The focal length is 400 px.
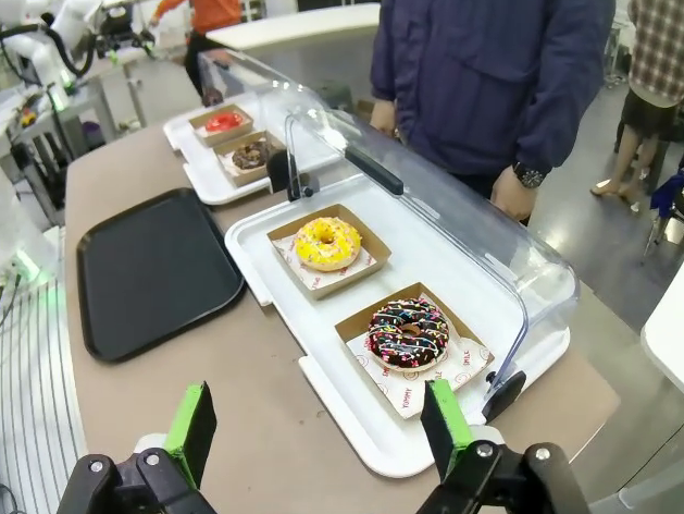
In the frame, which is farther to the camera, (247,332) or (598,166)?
(598,166)

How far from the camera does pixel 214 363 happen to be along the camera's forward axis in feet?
1.58

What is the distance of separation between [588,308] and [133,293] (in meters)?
1.51

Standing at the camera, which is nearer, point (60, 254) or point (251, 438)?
point (251, 438)

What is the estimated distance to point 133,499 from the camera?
78mm

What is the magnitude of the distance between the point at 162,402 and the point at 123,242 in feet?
1.11

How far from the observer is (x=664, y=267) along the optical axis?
1.40 m

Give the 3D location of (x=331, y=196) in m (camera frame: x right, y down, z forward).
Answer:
(-0.018, -0.103, 0.669)

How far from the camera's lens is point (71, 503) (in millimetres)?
63

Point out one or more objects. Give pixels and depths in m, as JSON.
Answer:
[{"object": "sprinkled chocolate donut", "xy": [408, 333], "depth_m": 0.448}, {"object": "black tray", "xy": [152, 270], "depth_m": 0.591}]

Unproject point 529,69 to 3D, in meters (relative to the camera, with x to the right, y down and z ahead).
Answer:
(0.309, -0.312, 0.556)

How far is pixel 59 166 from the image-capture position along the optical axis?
1.78 metres

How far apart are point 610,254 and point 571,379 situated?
4.807ft

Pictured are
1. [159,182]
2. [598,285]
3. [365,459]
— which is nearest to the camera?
[365,459]

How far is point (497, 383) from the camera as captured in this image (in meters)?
0.36

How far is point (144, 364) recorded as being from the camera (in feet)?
1.57

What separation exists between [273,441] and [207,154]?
0.64m

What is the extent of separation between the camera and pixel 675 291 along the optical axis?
0.47m
